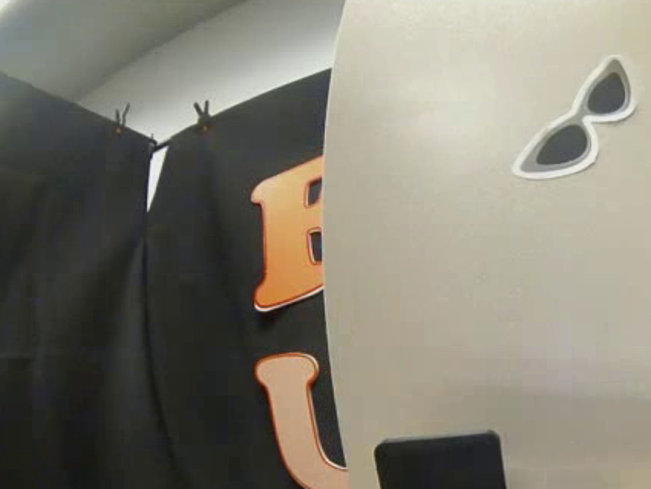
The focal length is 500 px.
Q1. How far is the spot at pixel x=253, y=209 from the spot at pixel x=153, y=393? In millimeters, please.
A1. About 456 mm apart.

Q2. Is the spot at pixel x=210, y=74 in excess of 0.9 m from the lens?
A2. Yes

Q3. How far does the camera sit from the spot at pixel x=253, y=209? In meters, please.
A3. Around 1.035 m.

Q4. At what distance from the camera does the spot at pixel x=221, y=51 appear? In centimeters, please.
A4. About 167.8 cm from the camera.

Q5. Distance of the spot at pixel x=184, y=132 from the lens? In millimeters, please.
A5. Estimated at 1321 mm.

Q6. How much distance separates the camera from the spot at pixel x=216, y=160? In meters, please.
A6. 1.172 m.

